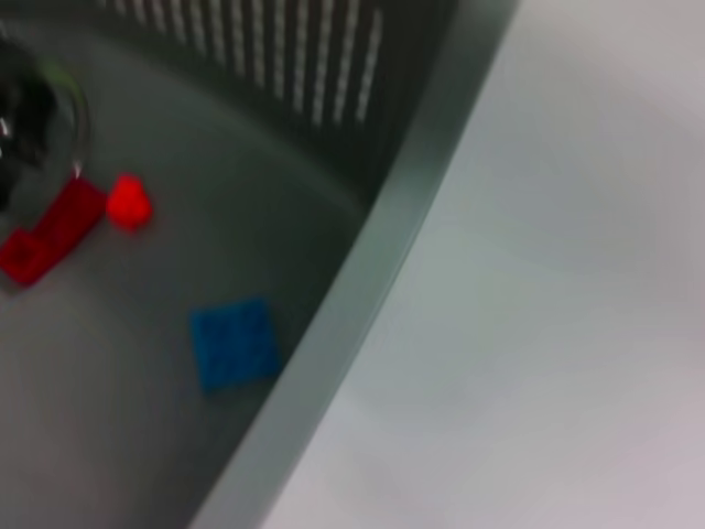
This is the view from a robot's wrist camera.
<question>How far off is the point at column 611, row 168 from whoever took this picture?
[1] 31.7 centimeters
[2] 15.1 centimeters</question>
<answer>1</answer>
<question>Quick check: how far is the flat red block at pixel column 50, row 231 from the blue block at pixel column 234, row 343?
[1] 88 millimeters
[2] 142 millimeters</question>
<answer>1</answer>
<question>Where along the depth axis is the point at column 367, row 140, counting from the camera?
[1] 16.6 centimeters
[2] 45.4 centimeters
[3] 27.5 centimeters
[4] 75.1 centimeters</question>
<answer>3</answer>
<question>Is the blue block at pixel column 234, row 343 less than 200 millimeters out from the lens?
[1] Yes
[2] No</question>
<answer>2</answer>
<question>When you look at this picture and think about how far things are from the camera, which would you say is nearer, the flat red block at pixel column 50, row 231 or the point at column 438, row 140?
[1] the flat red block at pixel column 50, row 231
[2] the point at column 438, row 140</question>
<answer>2</answer>
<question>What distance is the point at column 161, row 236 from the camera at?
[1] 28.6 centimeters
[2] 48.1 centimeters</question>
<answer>1</answer>
